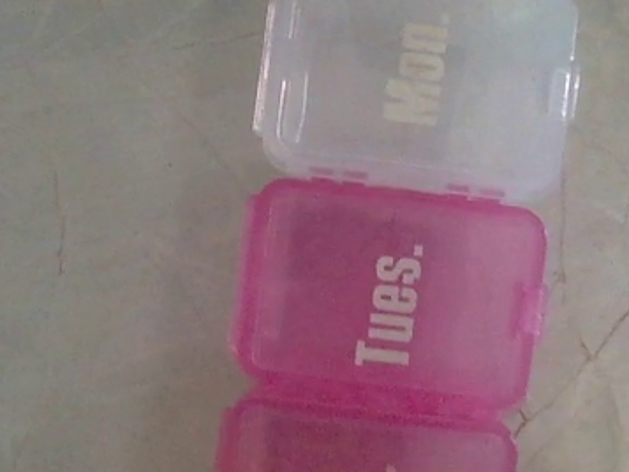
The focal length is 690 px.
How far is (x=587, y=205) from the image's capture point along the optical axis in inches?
4.32

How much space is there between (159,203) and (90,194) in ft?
0.037

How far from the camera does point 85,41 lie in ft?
0.376

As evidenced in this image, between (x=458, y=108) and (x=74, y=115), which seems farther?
(x=74, y=115)

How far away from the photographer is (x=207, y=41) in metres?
0.113

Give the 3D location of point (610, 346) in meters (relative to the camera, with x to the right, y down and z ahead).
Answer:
(0.049, 0.018, 0.110)

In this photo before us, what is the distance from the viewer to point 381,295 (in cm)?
8.9

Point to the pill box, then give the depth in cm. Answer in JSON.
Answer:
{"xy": [397, 303], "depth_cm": 8.9}

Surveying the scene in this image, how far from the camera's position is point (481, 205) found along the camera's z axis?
0.291 ft

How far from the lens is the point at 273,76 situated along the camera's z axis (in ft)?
0.303

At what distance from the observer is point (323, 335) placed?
9.0cm

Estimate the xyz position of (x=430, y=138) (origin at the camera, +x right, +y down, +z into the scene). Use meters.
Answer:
(0.015, -0.013, 0.089)

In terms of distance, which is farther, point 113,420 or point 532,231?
point 113,420

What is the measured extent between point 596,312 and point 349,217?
0.160 ft

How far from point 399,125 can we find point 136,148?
0.154ft

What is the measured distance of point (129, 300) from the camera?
11.4cm
